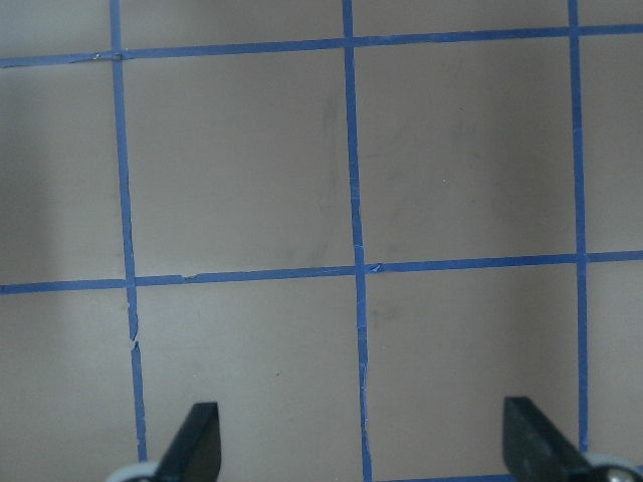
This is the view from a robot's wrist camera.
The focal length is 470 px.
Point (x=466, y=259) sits 49.1 centimetres from the camera.
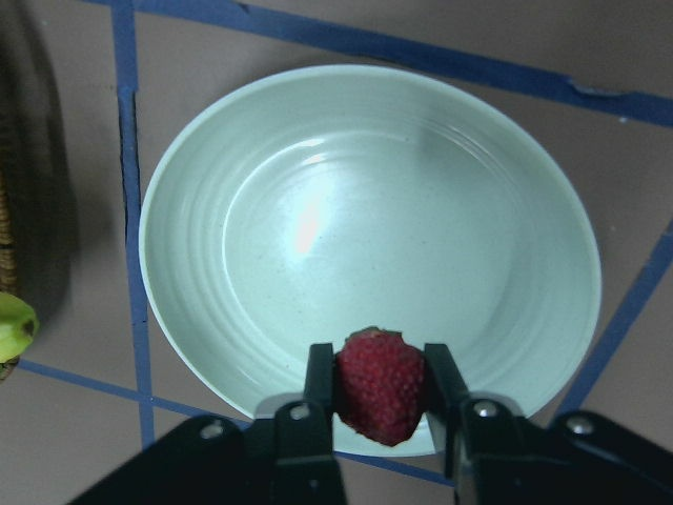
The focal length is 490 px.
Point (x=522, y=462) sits 8.5 centimetres from the camera.
